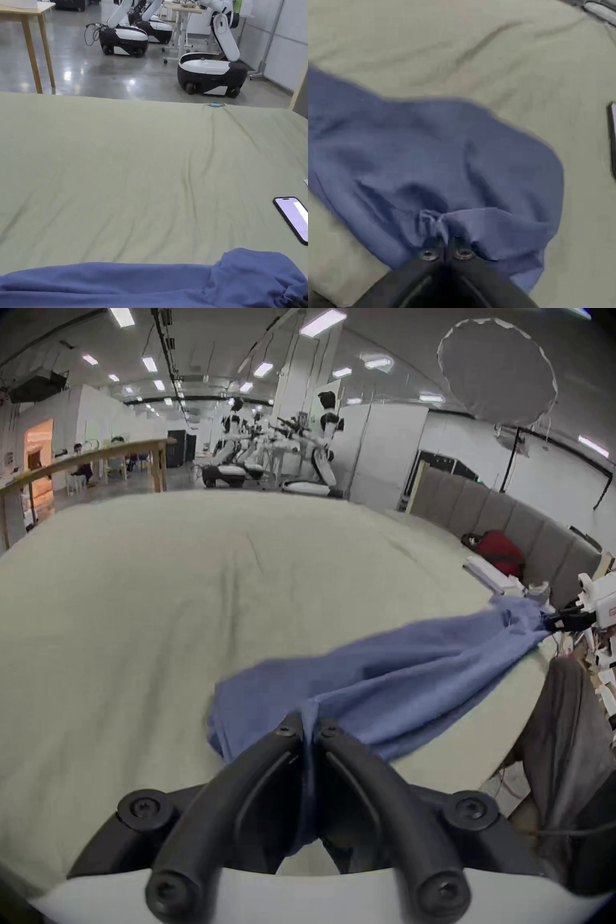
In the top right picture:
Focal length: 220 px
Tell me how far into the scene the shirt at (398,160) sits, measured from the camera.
The camera is 16.4 cm from the shirt at (398,160).
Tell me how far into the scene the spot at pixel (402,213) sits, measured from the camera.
The camera is 14.2 cm from the spot at pixel (402,213).
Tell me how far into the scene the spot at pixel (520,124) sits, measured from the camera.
The camera is 25.9 cm from the spot at pixel (520,124).
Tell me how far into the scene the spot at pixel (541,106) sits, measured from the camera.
The camera is 28.6 cm from the spot at pixel (541,106).
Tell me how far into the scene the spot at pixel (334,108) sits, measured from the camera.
The camera is 21.2 cm from the spot at pixel (334,108).
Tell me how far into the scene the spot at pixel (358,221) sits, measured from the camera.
The camera is 14.0 cm from the spot at pixel (358,221).
